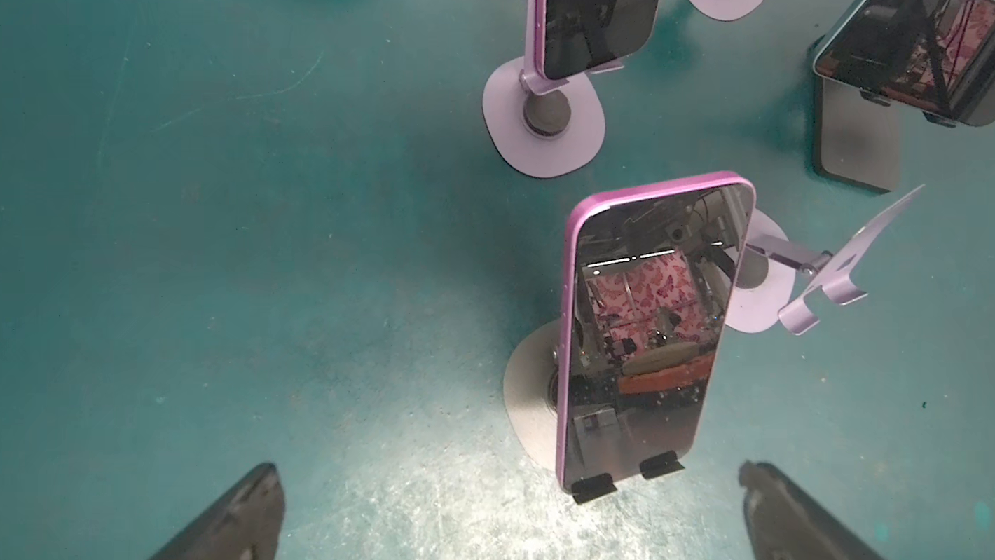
### If the image were mistakenly rotated 180 degrees, which side of centre would the purple stand seen at (725, 3) land on, right or left?
left

### If you stood in front of the camera looking at it, would the phone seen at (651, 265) be on your right?
no

